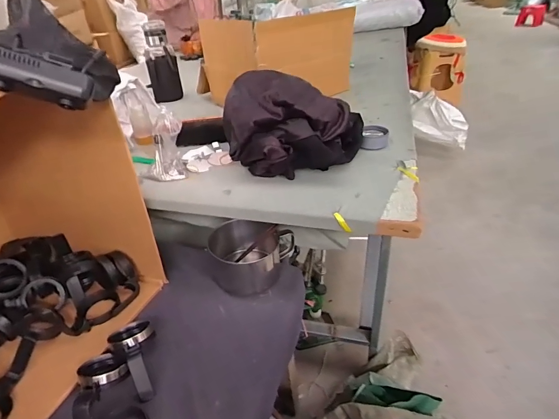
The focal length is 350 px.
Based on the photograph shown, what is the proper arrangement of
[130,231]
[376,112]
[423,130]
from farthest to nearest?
[423,130] → [376,112] → [130,231]

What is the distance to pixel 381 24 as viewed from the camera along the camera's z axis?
1702 millimetres

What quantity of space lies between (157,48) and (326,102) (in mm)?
645

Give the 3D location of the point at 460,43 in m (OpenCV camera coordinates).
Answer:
(1.063, -0.975, 2.061)

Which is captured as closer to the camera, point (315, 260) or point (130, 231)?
point (130, 231)

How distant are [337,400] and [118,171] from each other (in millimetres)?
842

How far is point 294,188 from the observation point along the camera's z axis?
0.645 meters

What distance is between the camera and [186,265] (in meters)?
0.749

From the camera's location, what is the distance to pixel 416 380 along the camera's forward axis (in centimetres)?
92.9

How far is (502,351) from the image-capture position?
116.3 centimetres

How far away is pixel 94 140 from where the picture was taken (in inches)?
21.77

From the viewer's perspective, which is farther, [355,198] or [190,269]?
[190,269]

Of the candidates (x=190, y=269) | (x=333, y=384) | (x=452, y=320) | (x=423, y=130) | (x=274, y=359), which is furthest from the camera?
(x=423, y=130)

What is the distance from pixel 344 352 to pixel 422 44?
2.055 meters

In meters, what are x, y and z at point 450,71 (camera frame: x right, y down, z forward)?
(1.088, -0.880, 2.245)

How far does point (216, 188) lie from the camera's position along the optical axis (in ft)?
2.120

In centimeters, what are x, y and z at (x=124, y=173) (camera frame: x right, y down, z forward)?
(-25.1, -5.8, 57.0)

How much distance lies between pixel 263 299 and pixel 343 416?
0.947 feet

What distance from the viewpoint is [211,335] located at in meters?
0.591

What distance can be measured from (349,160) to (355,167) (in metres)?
0.021

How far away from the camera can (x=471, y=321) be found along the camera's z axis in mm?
1193

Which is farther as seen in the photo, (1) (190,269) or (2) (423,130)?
(2) (423,130)

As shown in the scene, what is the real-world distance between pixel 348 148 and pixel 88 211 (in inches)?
21.15
